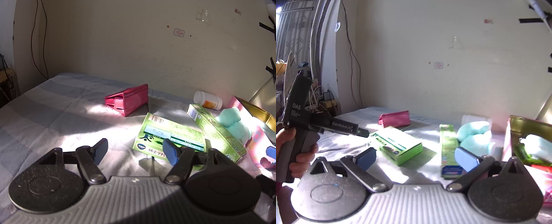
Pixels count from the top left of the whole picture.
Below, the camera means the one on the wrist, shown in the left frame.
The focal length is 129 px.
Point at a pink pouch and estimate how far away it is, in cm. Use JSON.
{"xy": [128, 101], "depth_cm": 27.8}
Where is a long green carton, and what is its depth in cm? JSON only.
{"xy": [217, 132], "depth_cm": 23.5}
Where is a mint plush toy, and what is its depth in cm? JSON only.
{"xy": [234, 124], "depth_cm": 23.7}
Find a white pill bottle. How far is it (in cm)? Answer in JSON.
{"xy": [208, 101], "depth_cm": 38.2}
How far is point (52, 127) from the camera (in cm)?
21.1
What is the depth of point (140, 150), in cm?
19.9
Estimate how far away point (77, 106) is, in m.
0.28
